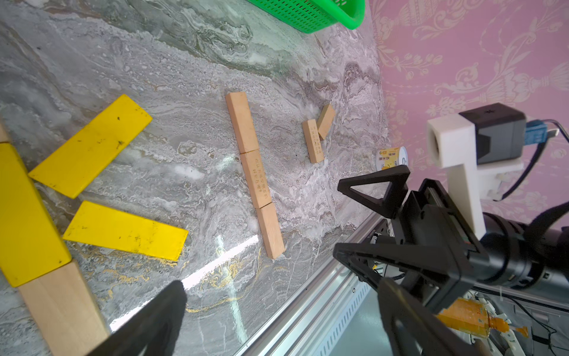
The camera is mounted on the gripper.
Estimate how far from the lens the plain wooden bar at (309, 125) is. Answer: around 36.2 cm
Estimate how far from the lens the tan wood building block at (238, 104) is. Answer: around 26.5 cm
If you want to line up with the tan wood building block at (238, 104), is it a left or a right move? Answer: left
distance left right from fingers to the plain wooden bar at (309, 125)? Answer: right: 4.9 cm
Homework: in the wrist camera image, how far above or below the gripper axis is the tan wood building block at (238, 104)? Answer: up: 4.6 cm
